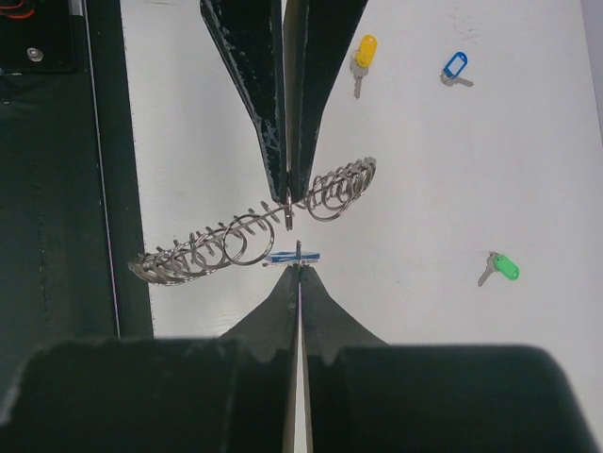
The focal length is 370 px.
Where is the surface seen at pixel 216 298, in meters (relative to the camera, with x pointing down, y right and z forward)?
(0.076, -0.098, 0.416)

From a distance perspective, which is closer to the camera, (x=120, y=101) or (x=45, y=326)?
(x=45, y=326)

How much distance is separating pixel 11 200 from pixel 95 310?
5.41 inches

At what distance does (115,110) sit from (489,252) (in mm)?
511

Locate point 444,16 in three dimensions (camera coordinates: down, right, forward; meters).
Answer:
(-0.309, 0.204, 0.525)

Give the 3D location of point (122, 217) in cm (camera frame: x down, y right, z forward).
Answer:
(-1.5, -19.5, 39.7)

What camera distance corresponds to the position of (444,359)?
0.106 feet

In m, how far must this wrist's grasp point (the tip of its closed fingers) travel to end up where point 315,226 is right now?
0.304

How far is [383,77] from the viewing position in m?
0.492

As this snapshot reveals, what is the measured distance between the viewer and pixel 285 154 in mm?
126

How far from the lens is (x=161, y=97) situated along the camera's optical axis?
415mm

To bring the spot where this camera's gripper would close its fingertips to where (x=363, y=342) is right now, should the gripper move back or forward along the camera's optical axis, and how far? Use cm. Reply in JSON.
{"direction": "back", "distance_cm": 7.2}

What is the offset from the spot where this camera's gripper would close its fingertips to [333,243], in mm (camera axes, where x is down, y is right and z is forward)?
(-2, 39, 307)

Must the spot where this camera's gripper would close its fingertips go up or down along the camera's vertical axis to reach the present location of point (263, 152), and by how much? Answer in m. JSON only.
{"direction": "up", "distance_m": 0.044}

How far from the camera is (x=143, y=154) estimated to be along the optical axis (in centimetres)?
40.6

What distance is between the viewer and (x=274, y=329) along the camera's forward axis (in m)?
0.084

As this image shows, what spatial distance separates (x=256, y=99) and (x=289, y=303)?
0.060 m

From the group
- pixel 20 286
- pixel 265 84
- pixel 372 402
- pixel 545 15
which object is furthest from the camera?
pixel 545 15

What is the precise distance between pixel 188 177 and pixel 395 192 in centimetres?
26.0

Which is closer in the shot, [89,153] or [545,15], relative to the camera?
[89,153]

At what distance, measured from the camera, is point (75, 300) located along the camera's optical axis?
1.236 feet

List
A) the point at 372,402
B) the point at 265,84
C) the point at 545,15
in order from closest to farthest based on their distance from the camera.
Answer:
the point at 372,402 < the point at 265,84 < the point at 545,15

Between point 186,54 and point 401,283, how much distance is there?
38.5 centimetres

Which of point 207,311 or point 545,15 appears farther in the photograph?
point 545,15

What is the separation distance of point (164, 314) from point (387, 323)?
27.0 centimetres

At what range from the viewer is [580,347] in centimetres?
55.0

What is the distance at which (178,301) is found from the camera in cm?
40.5
